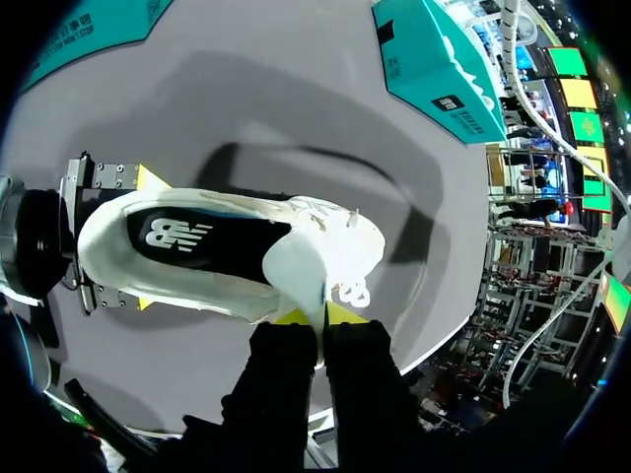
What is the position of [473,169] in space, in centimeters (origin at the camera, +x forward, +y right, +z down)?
(50.7, 49.2, -18.1)

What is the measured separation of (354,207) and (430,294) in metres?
0.303

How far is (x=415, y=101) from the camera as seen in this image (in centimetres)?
31.2

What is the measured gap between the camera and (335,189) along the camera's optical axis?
10.42 inches

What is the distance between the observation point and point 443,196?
0.401 metres

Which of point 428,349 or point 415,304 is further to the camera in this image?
point 428,349

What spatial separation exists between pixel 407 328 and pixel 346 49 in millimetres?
551

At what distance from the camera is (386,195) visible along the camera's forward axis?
31.0cm

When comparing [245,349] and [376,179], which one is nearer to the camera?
[245,349]

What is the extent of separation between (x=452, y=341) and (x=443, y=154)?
2762 millimetres

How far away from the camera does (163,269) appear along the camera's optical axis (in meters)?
0.142

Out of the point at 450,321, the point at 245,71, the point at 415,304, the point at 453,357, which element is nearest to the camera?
the point at 245,71

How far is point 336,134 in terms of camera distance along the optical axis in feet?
0.849

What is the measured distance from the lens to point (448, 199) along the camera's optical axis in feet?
1.360

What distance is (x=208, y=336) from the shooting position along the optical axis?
19.9cm

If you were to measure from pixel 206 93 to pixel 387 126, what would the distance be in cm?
27.4

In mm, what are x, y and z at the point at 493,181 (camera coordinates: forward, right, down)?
(2121, 2477, -645)

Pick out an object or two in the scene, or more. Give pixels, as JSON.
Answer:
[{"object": "white tongue", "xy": [297, 267]}]
